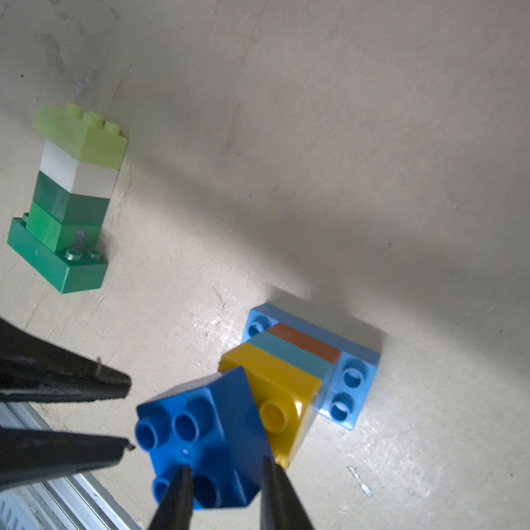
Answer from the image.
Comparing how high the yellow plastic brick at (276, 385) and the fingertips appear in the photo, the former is higher.
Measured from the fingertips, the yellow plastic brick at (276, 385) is 1.3 in away.
